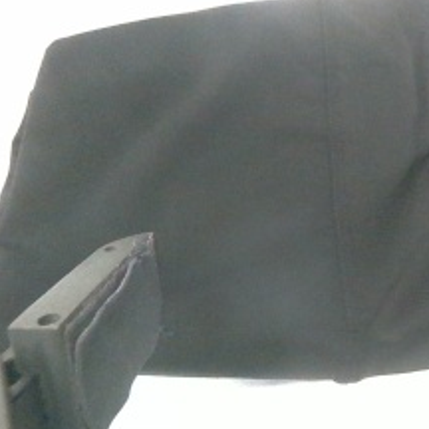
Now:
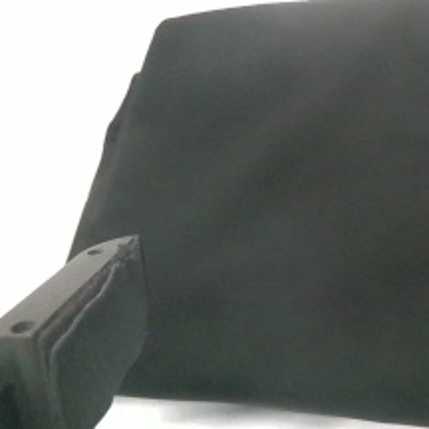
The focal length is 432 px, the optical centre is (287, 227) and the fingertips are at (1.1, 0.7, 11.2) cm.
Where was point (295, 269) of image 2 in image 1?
[184, 254]
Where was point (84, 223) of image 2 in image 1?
out of view
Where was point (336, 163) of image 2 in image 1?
[223, 157]
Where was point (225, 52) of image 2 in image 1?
[115, 66]
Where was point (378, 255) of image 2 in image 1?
[257, 236]
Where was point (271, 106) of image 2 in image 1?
[161, 110]
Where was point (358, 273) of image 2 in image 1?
[239, 253]
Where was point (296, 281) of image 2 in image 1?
[185, 264]
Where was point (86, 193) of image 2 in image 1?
out of view
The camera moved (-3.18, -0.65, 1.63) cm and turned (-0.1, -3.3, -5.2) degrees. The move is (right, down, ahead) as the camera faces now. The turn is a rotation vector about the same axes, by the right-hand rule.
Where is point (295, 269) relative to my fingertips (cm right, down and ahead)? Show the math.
Same point in image 1: (184, 254)
Lens distortion: small
Without the rotation = (184, 254) rotated by (0.1, 3.3, 5.2) degrees = (208, 245)
Parallax in x = 208 - 295 = -87 px
Pixels from centre = 208 - 287 = -79 px
Depth = (focal length × move right - pixels from centre × move ahead) / parallax = (432 × (-3.18) - (-79) × 1.63) / (-87) = (-1373.76 - (-128.77)) / (-87) = -1244.99 / (-87) = 14.3 cm
Right of the camera = (x - centre x) × depth / focal length = (295 - 287) × 14.3 / 432 = 0.3 cm
Down from the camera = (y - centre y) × depth / focal length = (269 - 227) × 14.3 / 432 = 1.4 cm
From the fingertips = (right, down, depth) - fingertips = (0.3, 1.4, 14.3) - (1.1, 0.7, 11.2) = (-0.8, 0.7, 3.1) cm
Between the fingers? no
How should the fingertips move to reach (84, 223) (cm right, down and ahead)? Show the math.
Same point in image 1: out of view, so can't triangulate
Estimated depth ≈ 14.3 cm
Right of the camera = (x - centre x) × depth / focal length = (84 - 287) × 14.3 / 432 = -6.7 cm
Down from the camera = (y - centre y) × depth / focal length = (223 - 227) × 14.3 / 432 = -0.1 cm
From the fingertips = (right, down, depth) - fingertips = (-6.7, -0.1, 14.3) - (1.1, 0.7, 11.2) = (-7.8, -0.8, 3.1) cm
Between the fingers? no
